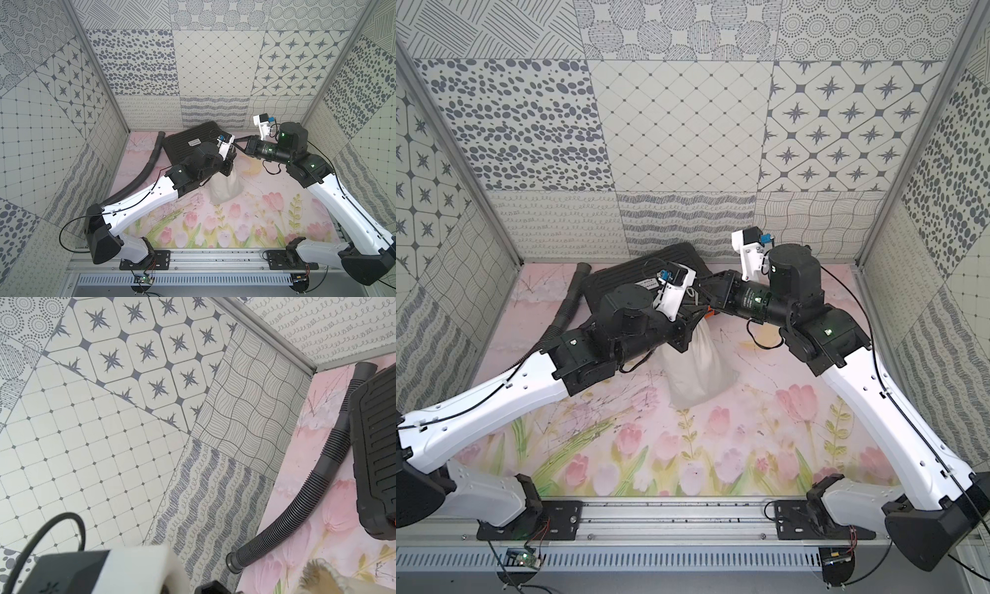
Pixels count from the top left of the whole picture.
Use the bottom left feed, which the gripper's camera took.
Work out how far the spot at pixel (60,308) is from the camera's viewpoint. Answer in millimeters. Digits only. 681
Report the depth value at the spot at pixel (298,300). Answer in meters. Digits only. 0.672
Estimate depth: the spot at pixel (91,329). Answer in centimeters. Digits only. 70.0
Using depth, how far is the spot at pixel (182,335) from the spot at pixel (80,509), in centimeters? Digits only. 44.7
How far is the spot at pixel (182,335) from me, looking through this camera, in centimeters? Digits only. 76.5
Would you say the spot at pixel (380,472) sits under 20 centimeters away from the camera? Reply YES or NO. NO
